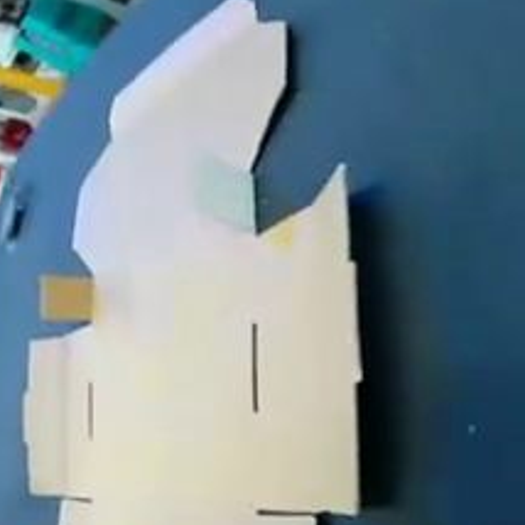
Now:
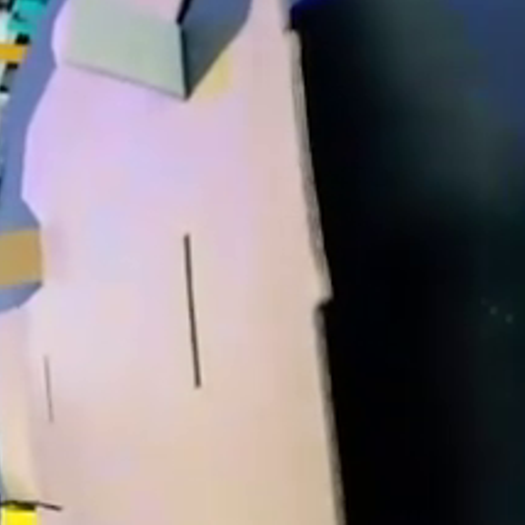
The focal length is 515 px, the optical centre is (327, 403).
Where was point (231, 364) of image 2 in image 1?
[283, 403]
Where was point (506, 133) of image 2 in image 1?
[438, 314]
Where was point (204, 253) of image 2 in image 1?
[267, 341]
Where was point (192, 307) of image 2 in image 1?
[258, 368]
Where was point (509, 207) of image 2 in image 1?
[434, 347]
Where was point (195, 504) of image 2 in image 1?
[244, 484]
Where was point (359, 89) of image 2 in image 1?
[373, 272]
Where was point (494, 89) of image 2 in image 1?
[436, 291]
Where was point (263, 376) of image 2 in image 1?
[304, 411]
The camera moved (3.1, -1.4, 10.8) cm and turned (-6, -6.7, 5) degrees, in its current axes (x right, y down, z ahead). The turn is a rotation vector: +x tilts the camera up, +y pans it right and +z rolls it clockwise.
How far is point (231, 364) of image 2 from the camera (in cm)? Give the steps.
Match in image 1: (283, 403)
Lens distortion: small
Corrected for the turn = (283, 403) rotated by (6, 6.7, -5) degrees = (341, 350)
Shift in x = 341 − 231 = 110 px
Pixels from centre = 341 − 327 = 14 px
Depth = (focal length × move right − pixels from centre × move ahead) / shift = (515 × 3.1 − 14 × 10.8) / 110 = (1596.5 − 151.2) / 110 = 1445.3 / 110 = 13.1 cm
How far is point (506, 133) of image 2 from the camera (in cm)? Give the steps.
Match in image 1: (438, 314)
Lens distortion: too large to triangulate
Depth by eye ≈ 7.0 cm
